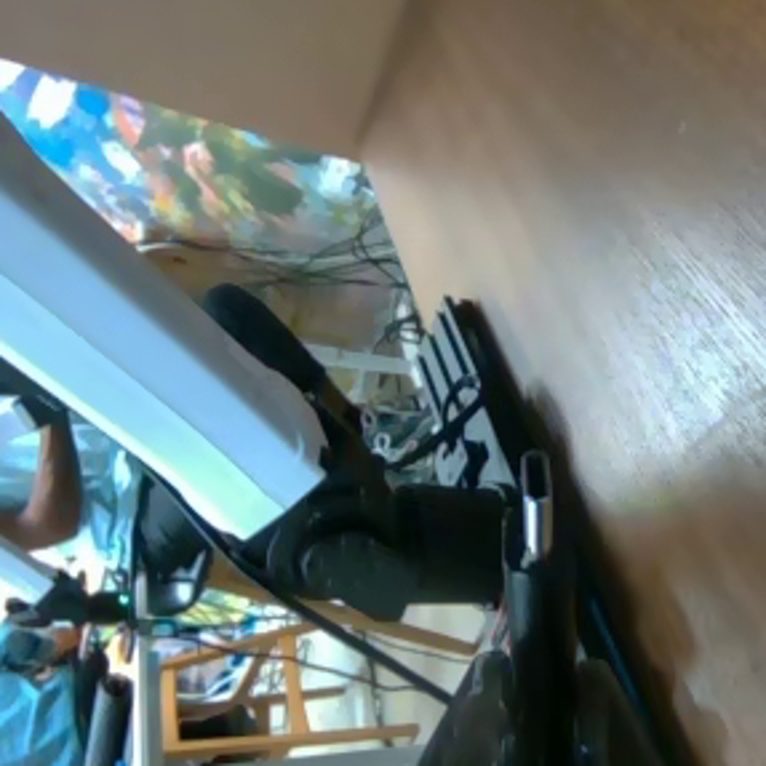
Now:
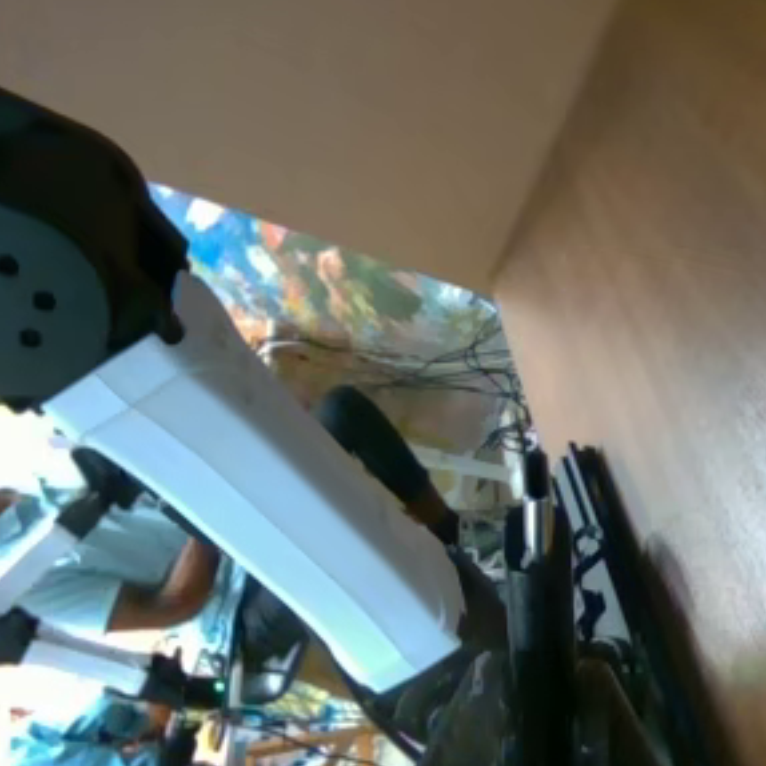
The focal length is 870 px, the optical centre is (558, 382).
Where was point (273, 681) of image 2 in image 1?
[182, 591]
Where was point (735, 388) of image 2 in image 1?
[606, 216]
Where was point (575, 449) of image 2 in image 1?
[451, 303]
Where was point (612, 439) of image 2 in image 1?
[488, 289]
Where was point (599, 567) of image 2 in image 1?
[479, 415]
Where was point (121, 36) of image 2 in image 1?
out of view
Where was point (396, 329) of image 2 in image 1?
[277, 225]
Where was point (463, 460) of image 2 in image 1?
[361, 356]
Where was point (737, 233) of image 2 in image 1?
[601, 54]
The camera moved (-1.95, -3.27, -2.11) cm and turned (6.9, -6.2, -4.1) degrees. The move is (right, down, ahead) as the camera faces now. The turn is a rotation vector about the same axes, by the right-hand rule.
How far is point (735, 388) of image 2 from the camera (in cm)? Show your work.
In image 1: (606, 216)
Lens distortion: small
Without the rotation = (606, 216) rotated by (-6.9, 6.2, 4.1) degrees = (708, 328)
Parallax in y = 328 - 388 = -60 px
Pixels from centre = 328 - 382 = -54 px
Depth = (focal length * move down - pixels from centre * move ahead) / parallax = (870 * (-3.27) - (-54) * (-2.11)) / (-60) = (-2844.9 - 113.94) / (-60) = -2958.84 / (-60) = 49.3 cm
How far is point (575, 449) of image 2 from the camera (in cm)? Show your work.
In image 1: (451, 303)
Lens distortion: small
Without the rotation = (451, 303) rotated by (-6.9, 6.2, 4.1) degrees = (548, 404)
Parallax in y = 404 - 449 = -45 px
Pixels from centre = 404 - 382 = 22 px
Depth = (focal length * move down - pixels from centre * move ahead) / parallax = (870 * (-3.27) - 22 * (-2.11)) / (-45) = (-2844.9 - (-46.42)) / (-45) = -2798.48 / (-45) = 62.2 cm
